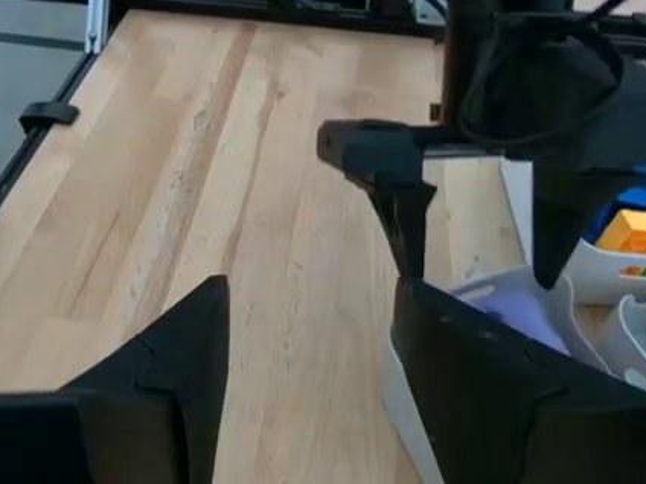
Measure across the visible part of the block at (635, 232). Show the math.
Physical size ≈ 3.0 cm
Edges: (634, 251), (638, 210)
Apparent size = sqrt((638 - 634)^2 + (251 - 210)^2) = 41 px
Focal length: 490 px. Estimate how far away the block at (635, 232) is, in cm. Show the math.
Depth = focal length * physical size / apparent size = 490 * 3.0 / 41 = 35.9 cm
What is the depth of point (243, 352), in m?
0.376
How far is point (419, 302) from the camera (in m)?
0.090
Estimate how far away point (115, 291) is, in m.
0.407
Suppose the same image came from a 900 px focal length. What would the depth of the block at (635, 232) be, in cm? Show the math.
Depth = focal length * physical size / apparent size = 900 * 3.0 / 41 = 65.9 cm
